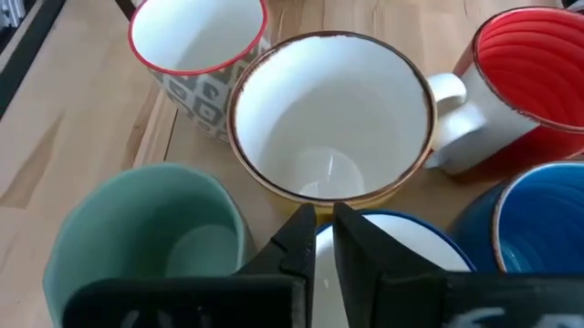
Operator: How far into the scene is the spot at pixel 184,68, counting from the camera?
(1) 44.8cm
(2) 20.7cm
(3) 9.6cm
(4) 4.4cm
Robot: 2
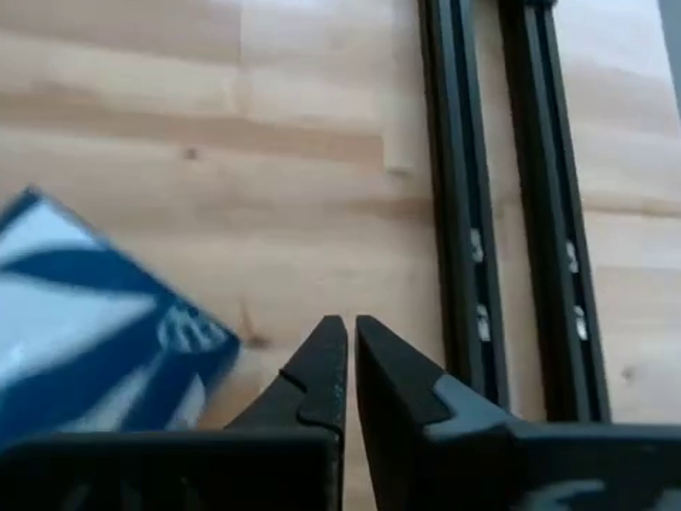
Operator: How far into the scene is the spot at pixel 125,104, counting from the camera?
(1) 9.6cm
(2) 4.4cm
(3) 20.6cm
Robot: 3
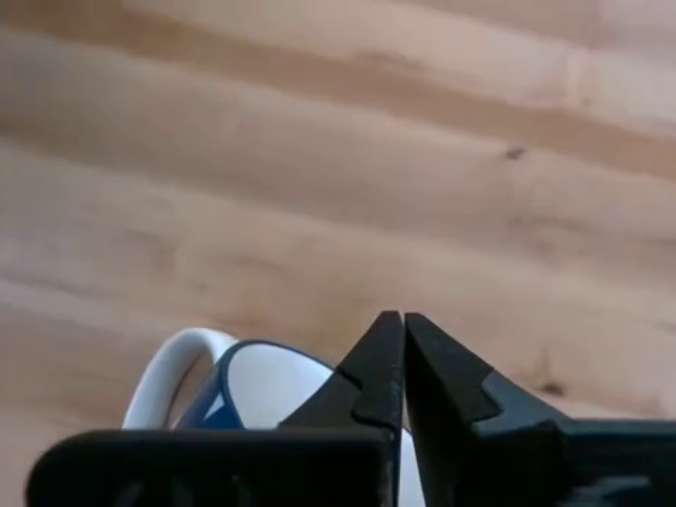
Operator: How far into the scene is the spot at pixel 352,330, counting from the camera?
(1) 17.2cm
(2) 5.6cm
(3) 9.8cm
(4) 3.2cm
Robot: 1
